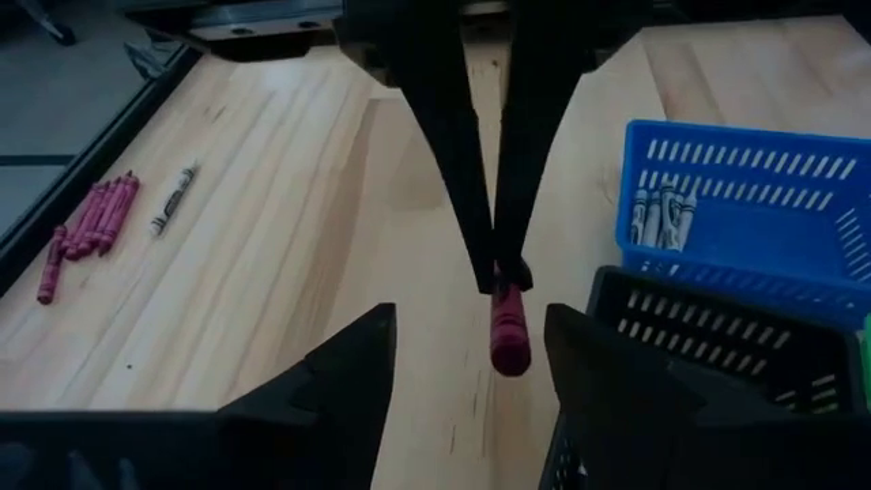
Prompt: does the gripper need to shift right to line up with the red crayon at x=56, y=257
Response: no

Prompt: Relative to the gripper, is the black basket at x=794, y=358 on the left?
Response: no

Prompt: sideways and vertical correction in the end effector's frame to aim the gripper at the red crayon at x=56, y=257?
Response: left by 12.7 in, down by 2.9 in

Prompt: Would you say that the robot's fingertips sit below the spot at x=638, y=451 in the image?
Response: no

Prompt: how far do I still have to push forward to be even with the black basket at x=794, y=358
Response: around 3.4 in

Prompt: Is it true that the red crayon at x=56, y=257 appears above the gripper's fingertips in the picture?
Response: yes

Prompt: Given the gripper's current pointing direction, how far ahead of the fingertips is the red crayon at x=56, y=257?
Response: around 9.2 in

